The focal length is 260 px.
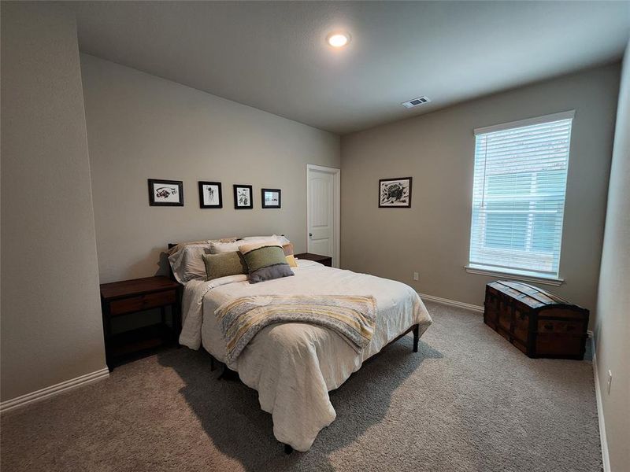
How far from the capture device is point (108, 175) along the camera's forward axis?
2590 mm

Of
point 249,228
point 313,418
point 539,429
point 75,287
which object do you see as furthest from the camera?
point 249,228

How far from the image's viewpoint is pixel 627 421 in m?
1.13

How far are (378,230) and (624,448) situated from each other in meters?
3.66

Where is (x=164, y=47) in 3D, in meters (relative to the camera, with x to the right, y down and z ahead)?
(-1.33, -1.66, 2.32)

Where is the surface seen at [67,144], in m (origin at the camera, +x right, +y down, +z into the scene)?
(-1.81, -0.67, 1.93)

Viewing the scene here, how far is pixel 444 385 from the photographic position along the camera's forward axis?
210cm

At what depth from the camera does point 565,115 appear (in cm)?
283

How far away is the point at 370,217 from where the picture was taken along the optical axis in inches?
186

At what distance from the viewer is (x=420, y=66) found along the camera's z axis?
2602 mm

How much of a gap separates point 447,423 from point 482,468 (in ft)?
1.00

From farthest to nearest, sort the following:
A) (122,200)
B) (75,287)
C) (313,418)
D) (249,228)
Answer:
(249,228), (122,200), (75,287), (313,418)

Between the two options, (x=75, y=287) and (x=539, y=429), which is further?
(x=75, y=287)

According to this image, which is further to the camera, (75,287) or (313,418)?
(75,287)

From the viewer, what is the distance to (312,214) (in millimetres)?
4695

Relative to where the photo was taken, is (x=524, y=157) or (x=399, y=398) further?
(x=524, y=157)

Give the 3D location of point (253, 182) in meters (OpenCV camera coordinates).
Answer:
(-0.88, -0.77, 3.80)

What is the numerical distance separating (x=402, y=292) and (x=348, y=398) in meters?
0.97

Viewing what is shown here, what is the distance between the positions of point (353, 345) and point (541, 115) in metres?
3.34

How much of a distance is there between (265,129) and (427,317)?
325 cm

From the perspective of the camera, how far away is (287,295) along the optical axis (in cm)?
218

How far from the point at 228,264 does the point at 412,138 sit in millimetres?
3286

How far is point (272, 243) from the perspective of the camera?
10.1 ft
